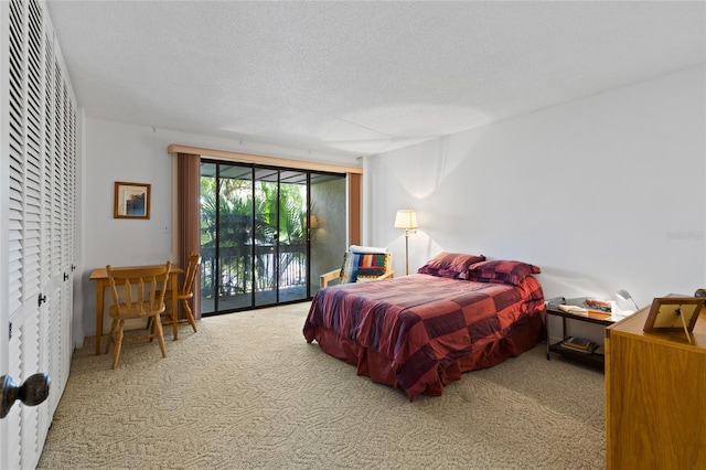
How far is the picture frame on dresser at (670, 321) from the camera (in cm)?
139.9
